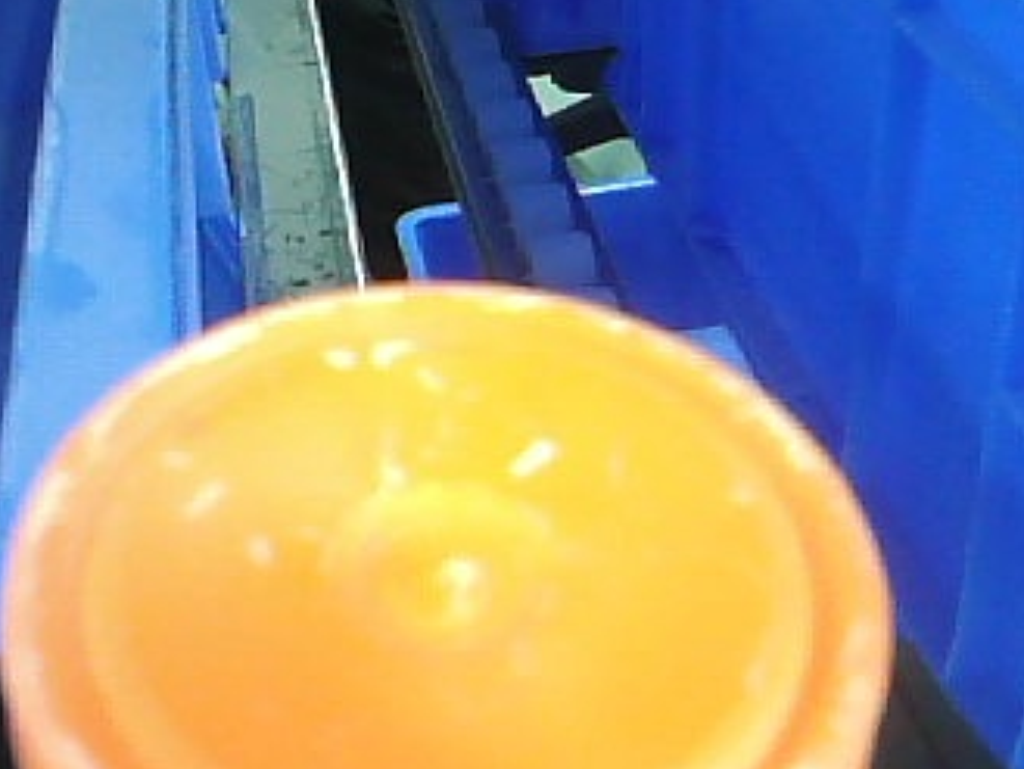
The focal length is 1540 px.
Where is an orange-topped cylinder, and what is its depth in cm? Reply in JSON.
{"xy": [443, 599], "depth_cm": 8.0}
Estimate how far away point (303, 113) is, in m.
0.541
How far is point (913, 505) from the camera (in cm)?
34.1
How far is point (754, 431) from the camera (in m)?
0.091
